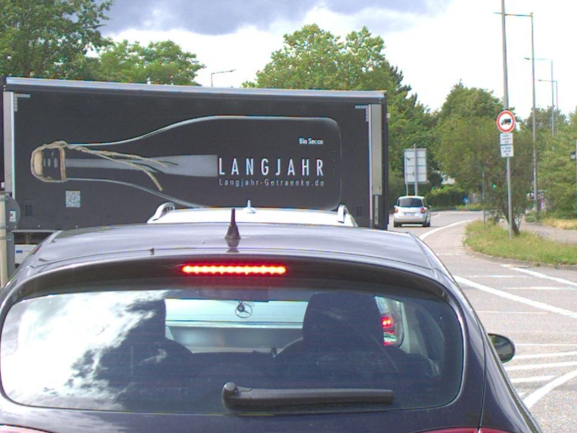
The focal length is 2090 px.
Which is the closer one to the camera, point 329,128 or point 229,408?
point 229,408

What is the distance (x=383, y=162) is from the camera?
1458 inches

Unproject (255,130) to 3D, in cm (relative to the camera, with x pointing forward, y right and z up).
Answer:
(3551, -56, 145)

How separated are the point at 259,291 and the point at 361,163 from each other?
31.4 m

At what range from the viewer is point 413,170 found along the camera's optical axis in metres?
37.2

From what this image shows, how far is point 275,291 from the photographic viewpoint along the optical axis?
206 inches

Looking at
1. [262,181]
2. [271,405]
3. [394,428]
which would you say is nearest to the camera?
[394,428]

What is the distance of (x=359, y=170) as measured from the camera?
36.5 metres

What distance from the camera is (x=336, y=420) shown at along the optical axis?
490 cm

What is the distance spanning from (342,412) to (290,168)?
30.9 meters

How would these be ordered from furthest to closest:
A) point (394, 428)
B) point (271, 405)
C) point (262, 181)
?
point (262, 181)
point (271, 405)
point (394, 428)

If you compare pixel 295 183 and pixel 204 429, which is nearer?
pixel 204 429

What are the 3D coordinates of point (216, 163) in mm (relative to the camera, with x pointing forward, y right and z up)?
(35103, -1209, 882)

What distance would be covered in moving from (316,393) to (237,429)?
79 cm

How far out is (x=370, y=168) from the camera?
3672 centimetres

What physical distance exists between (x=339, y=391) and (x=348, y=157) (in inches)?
1221

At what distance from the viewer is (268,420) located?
190 inches

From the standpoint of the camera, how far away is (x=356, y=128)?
3665 cm

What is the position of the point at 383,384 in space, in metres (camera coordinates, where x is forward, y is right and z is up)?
(5.37, 0.24, -0.43)

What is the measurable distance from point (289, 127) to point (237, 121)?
3.29 feet

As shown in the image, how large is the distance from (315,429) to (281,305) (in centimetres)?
32

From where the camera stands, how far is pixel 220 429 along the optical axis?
4912 mm
